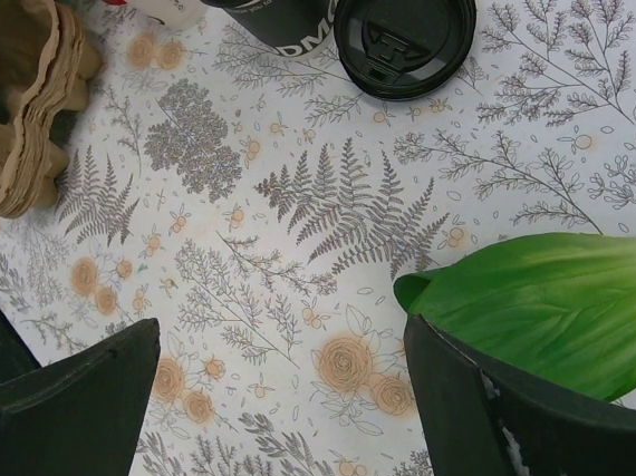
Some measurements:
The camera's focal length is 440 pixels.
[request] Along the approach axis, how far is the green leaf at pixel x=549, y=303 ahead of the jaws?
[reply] approx. 1.9 in
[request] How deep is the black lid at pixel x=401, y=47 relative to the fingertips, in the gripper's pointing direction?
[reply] approx. 9.0 in
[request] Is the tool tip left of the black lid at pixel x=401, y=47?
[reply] yes
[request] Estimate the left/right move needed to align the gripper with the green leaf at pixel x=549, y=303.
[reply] right: 5.3 in
